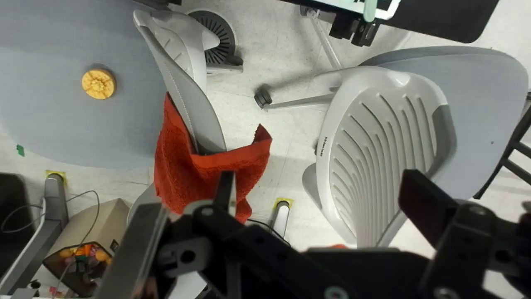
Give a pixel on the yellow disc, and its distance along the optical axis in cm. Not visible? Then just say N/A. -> <98, 83>, 72.9 centimetres
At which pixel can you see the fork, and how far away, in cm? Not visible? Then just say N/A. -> N/A
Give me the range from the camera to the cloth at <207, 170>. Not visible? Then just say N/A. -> 35.6 centimetres
